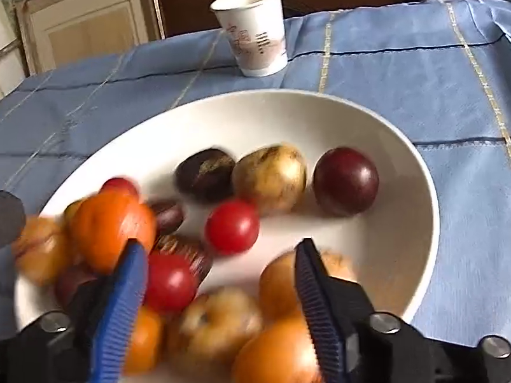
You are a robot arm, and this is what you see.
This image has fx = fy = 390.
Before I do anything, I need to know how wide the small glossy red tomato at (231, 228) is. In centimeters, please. 3.0 cm
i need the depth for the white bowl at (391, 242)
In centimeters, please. 18.9 cm
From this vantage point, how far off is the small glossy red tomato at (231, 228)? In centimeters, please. 21.1 cm
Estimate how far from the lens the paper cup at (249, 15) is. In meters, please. 0.369 m
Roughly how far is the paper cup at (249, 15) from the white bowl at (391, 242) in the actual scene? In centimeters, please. 26.3 cm
